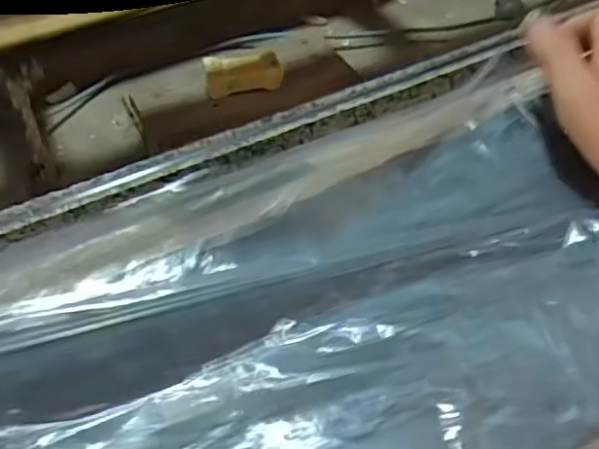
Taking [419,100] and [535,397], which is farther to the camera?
[419,100]

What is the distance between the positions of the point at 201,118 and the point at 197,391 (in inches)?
7.26

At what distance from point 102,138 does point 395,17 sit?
255 mm

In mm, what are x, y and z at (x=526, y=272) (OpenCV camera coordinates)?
(123, 26, 345)

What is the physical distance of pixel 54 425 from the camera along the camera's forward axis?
281 mm

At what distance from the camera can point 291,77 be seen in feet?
1.411

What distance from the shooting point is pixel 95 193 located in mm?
358

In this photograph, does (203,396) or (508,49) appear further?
(508,49)

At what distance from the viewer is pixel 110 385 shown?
29.8 centimetres

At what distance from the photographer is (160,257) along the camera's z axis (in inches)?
13.06

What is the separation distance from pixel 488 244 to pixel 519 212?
1.36 inches

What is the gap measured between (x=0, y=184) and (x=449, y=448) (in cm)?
30.3

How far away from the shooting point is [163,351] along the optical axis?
1.022ft

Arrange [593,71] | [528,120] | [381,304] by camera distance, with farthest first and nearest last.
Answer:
[528,120] > [593,71] > [381,304]

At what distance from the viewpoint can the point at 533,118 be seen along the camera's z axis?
42.3cm

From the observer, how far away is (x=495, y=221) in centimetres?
36.7

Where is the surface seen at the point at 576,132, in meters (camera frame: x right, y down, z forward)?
(0.158, -0.052, 0.362)

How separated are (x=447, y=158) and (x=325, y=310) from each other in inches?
5.43

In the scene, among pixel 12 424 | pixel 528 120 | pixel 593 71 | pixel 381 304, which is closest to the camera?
pixel 12 424

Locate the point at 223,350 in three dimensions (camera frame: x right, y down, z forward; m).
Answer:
(-0.038, 0.063, 0.317)

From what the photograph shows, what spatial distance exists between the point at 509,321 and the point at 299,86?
0.665ft

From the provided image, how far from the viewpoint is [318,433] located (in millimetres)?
284
